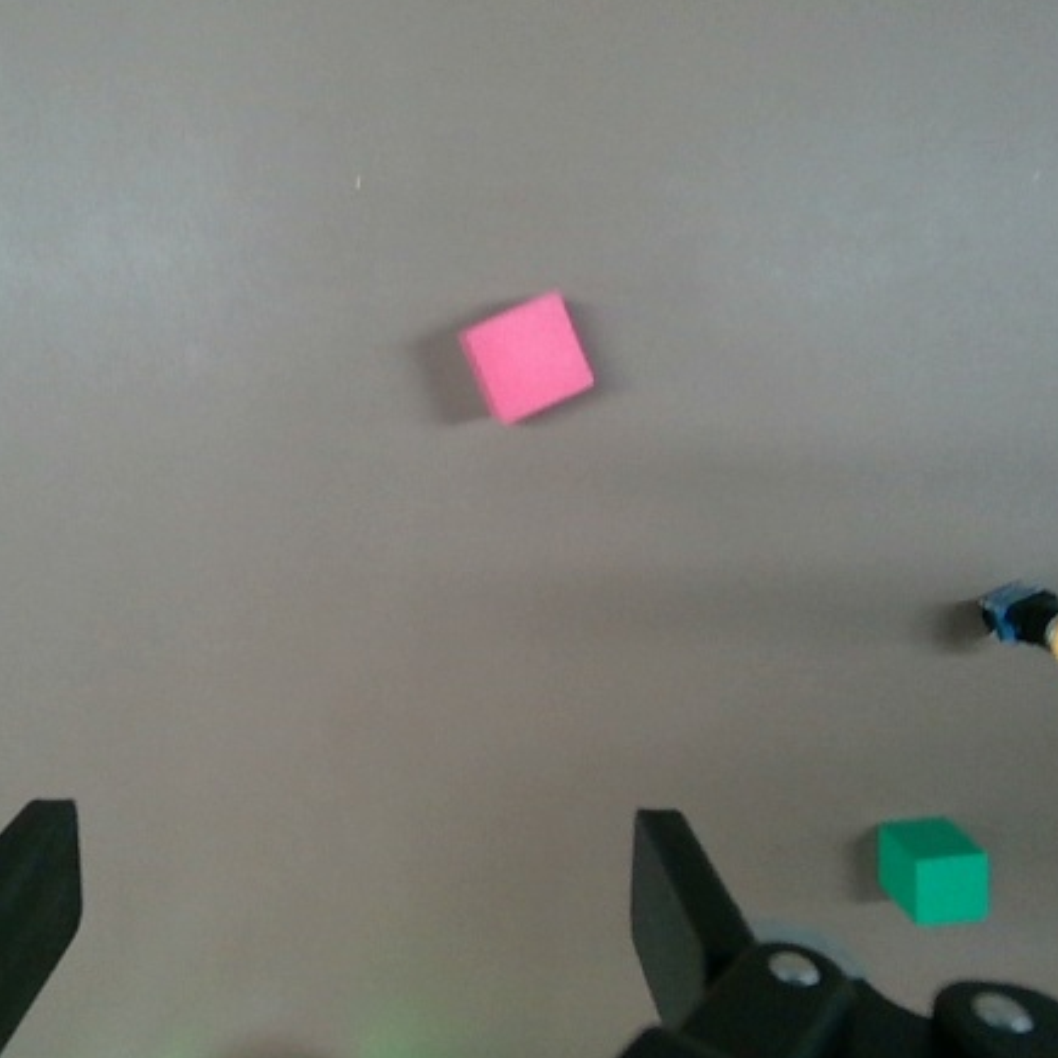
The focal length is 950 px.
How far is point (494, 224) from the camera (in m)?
0.60
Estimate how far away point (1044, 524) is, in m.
0.64
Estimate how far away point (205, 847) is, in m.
0.67
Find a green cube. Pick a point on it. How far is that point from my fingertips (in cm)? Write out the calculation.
Where the fingertips would meet: pixel (357, 860), depth ~ 16.4 cm
Green cube: pixel (935, 871), depth ~ 63.0 cm
Forward = object depth - fingertip depth = 63.0 - 16.4 = 46.6 cm
Right of the fingertips ~ 36.0 cm
Down from the fingertips ~ 18.6 cm
Straight-line distance = sqrt(forward**2 + right**2 + down**2) = sqrt(46.6**2 + 36.0**2 + 18.6**2) = 61.8 cm
